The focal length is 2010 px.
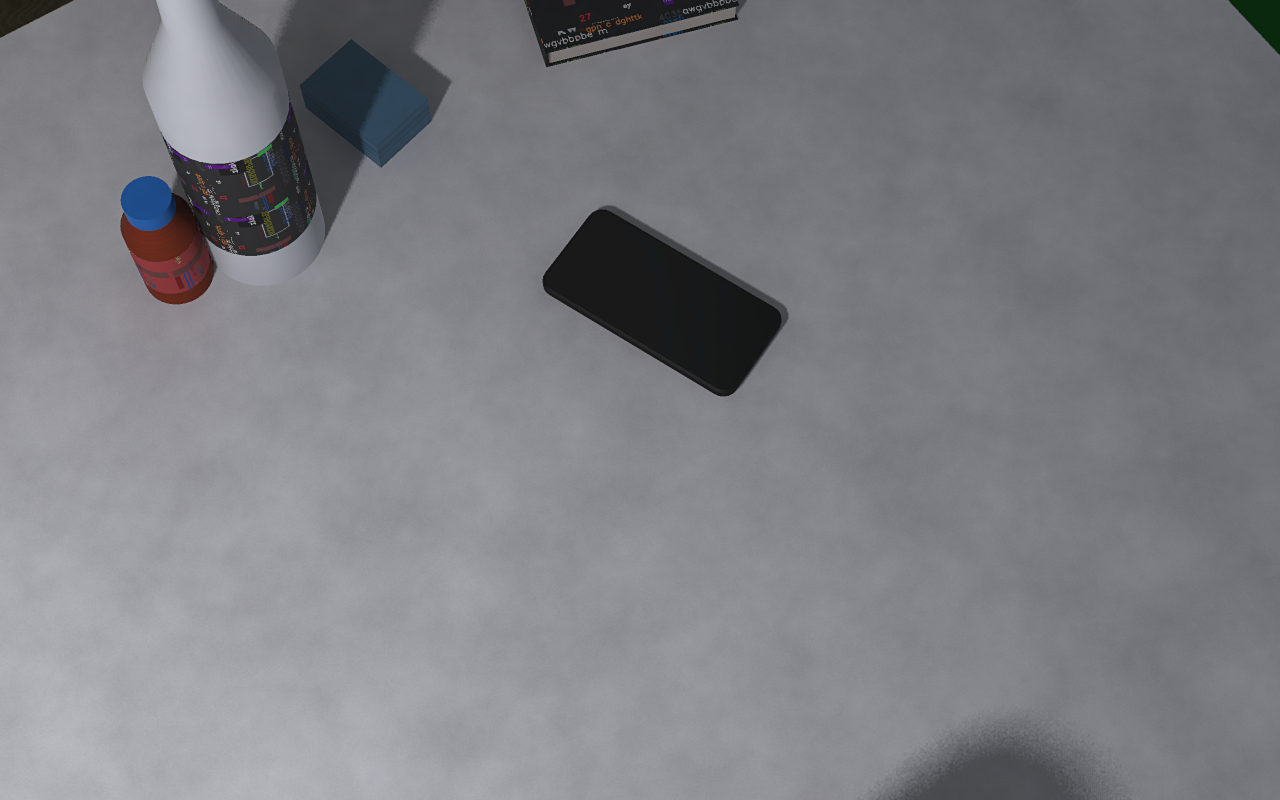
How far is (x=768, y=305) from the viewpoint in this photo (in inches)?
49.58

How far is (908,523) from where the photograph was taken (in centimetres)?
120.9

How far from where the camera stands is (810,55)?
1345 millimetres

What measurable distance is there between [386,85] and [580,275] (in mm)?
181

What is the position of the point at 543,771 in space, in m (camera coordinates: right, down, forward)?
(-0.055, 0.212, 1.146)

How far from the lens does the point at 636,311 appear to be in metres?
1.257

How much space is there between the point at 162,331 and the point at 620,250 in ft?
0.958

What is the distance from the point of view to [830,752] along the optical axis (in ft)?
3.779

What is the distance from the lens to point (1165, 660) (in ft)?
3.856

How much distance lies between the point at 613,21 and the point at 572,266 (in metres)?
0.181

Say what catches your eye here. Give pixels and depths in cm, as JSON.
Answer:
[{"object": "bottle", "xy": [165, 241], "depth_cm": 120.1}]

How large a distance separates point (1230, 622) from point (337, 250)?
595 mm

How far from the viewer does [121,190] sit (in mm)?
1300

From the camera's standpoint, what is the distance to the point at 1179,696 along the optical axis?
1166mm

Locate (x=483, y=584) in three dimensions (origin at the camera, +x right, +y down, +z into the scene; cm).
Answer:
(-9.3, 10.9, 119.2)
